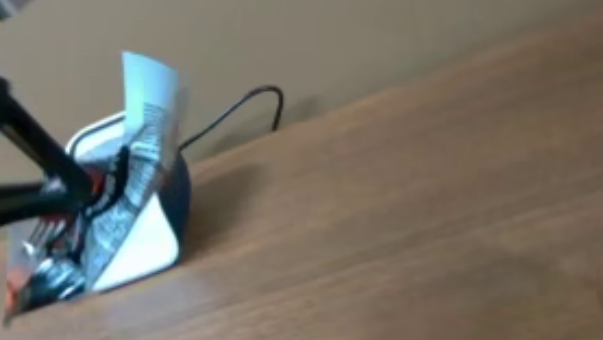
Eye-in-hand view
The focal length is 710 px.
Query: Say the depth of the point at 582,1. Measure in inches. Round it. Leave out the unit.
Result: 24
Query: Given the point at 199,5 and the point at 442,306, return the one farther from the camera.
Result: point at 199,5
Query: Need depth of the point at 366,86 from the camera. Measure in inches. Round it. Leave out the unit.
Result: 26
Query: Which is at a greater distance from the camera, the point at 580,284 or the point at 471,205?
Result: point at 471,205
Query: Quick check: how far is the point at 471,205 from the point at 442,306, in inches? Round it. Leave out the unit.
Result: 3
